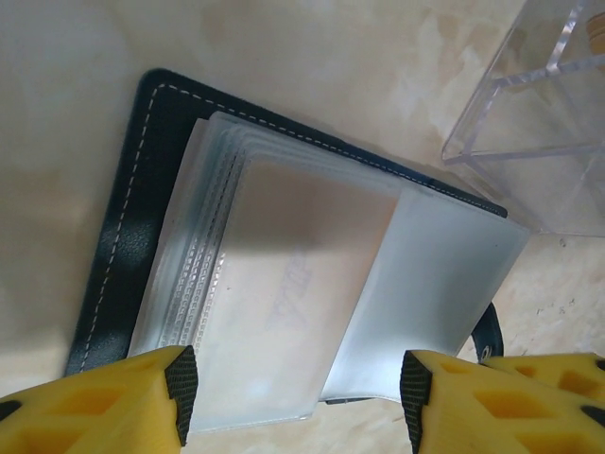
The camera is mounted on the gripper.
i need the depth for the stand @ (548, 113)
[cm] Its depth is about 16 cm.
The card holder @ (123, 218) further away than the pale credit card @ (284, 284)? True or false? False.
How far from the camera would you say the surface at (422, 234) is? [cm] The surface at (422, 234) sits about 13 cm away.
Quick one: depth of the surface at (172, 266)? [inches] Roughly 4 in from the viewpoint.
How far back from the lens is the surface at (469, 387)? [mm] 70 mm or so.
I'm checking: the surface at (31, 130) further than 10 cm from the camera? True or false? False.
